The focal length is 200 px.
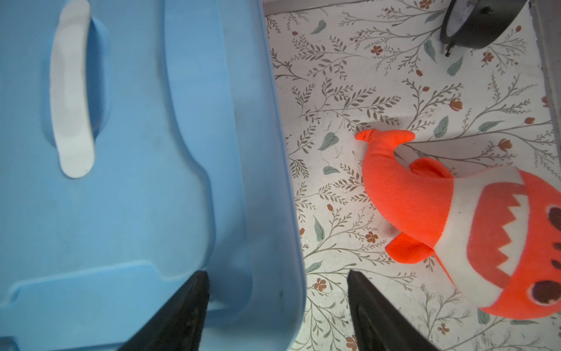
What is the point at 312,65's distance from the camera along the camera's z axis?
296 mm

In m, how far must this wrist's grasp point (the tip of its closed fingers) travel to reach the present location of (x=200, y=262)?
0.042

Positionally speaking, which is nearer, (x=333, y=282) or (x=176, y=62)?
(x=176, y=62)

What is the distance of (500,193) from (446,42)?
0.651 ft

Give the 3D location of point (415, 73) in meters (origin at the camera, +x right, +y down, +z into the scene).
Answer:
(0.193, -0.128, 0.275)

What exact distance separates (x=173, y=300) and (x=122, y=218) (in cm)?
6.4

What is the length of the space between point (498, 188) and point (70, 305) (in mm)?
330

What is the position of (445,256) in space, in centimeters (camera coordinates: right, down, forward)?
(16.6, 8.0, 19.5)

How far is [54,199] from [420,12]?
441mm

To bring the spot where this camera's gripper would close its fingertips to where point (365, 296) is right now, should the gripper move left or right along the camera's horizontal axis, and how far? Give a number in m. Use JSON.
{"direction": "right", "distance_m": 0.035}

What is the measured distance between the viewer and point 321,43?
0.298 m

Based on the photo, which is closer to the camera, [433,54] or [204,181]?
[204,181]

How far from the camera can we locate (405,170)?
226mm

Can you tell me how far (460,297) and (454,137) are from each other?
0.620ft

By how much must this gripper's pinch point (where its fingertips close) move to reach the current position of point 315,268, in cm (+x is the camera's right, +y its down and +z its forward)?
(5.0, 7.3, 17.2)

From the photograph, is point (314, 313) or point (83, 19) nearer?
point (83, 19)

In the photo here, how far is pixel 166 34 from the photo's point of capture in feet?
0.389

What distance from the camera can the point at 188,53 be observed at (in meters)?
0.115

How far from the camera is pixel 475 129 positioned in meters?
0.258

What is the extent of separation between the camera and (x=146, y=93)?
114 millimetres

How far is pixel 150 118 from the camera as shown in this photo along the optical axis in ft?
0.369

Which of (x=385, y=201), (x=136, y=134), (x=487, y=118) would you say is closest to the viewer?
(x=136, y=134)

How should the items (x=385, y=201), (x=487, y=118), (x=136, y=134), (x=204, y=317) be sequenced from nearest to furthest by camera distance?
(x=204, y=317) < (x=136, y=134) < (x=385, y=201) < (x=487, y=118)

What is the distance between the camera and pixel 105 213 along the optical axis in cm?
10.9

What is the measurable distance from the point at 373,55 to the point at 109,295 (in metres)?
0.366

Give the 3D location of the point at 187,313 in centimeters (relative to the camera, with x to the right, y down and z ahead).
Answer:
(-3.4, 5.0, 7.3)

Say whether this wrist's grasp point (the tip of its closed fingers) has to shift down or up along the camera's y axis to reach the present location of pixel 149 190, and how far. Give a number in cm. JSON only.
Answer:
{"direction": "up", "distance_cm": 4.0}
